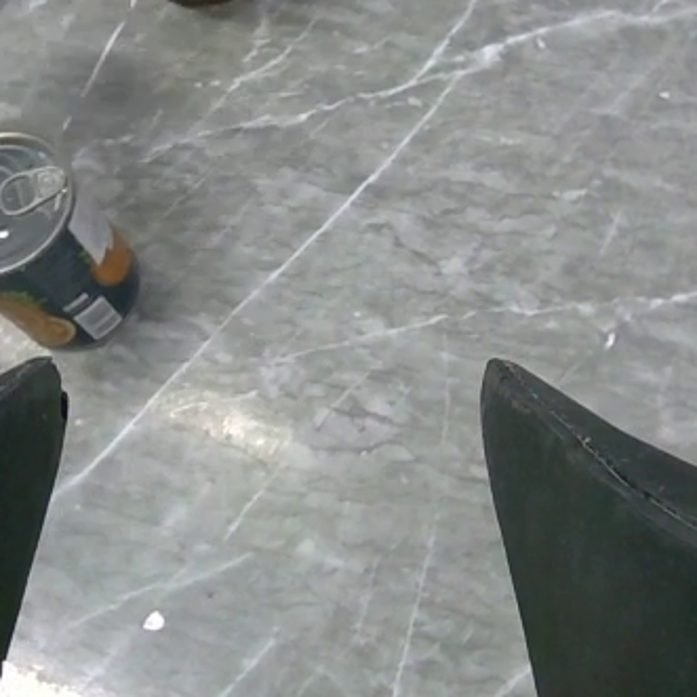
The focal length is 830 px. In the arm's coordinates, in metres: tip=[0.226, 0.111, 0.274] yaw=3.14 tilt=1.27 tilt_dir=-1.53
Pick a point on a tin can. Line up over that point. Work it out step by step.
Tin can: pixel (3, 217)
Where the gripper would land: (366, 532)
Offset right in the image ≈ -0.149 m
Offset up in the image ≈ 0.124 m
Image right, in the arm's axes = (cos(yaw), sin(yaw)) = (cos(3.14), sin(3.14)) = (-1.000, 0.002)
Image up, in the arm's axes = (-sin(yaw), cos(yaw)) = (-0.002, -1.000)
Move = offset right × image right + offset up × image up = -0.149 × (-1.000, 0.002) + 0.124 × (-0.002, -1.000) = (0.149, -0.124) m
New position = tip + move = (0.226, 0.111) + (0.149, -0.124) = (0.375, -0.013) m
Distance to move = √(0.149² + (-0.124)²) = 0.194 m
Lined up before moving (within 0.02 m)? 0.194 ≥ 0.02, so no
